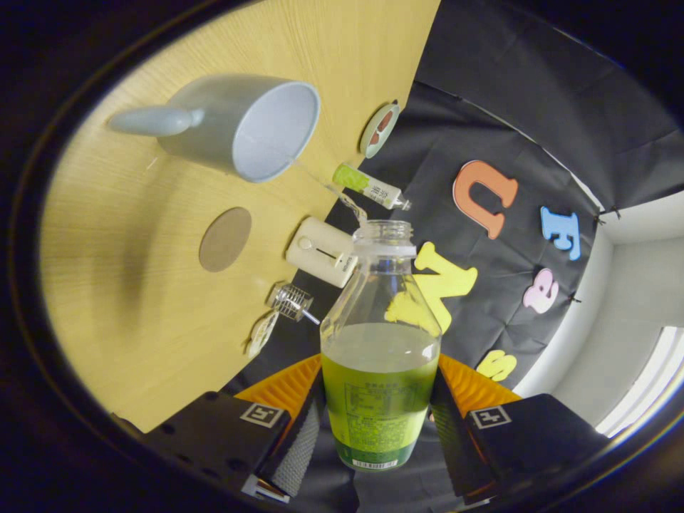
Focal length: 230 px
Query: Estimate the extra distance from the camera to the spot at pixel x=548, y=360 compared with the round dish at pixel x=380, y=129. In mm, please. Answer in a sentence.
Result: The distance from the camera to the spot at pixel x=548, y=360 minus the distance to the round dish at pixel x=380, y=129 comes out to 302 mm.
Query: Has the small green-capped tube at pixel x=369, y=186 got more than 400 mm of space between it and the camera? Reply YES or NO.
Result: YES
Query: Calculate the distance from the spot at pixel x=330, y=323 to the small green-capped tube at pixel x=369, y=186. In mm, please. Answer in a sentence.
Result: Measured point to point, the spot at pixel x=330, y=323 and the small green-capped tube at pixel x=369, y=186 are 495 mm apart.
Query: How far is the round brown coaster at pixel x=225, y=238 from where the picture was taken? In mm, please. Answer in a sentence.
Result: The camera depth at the round brown coaster at pixel x=225, y=238 is 322 mm.
Query: Checking: how far is the spot at pixel x=559, y=197 from my camera right now? In mm, please. Answer in a sentence.
Result: The z-distance from the camera to the spot at pixel x=559, y=197 is 714 mm.
Query: camera to the spot at pixel x=331, y=278 distance pls
In mm, please. Answer in a sentence.
Result: In this image, the depth of the spot at pixel x=331, y=278 is roughly 546 mm.
Query: Can you tell how much farther the camera is from the spot at pixel x=572, y=219 than from the spot at pixel x=192, y=239? In mm, please. Answer in a sentence.
Result: Relative to the camera, the spot at pixel x=572, y=219 is deeper than the spot at pixel x=192, y=239 by 470 mm.
Query: Estimate how far the round dish at pixel x=380, y=129 lies from the spot at pixel x=192, y=239 in the physical scene. In mm, please. Answer in a sentence.
Result: The actual distance between the spot at pixel x=192, y=239 and the round dish at pixel x=380, y=129 is close to 586 mm.
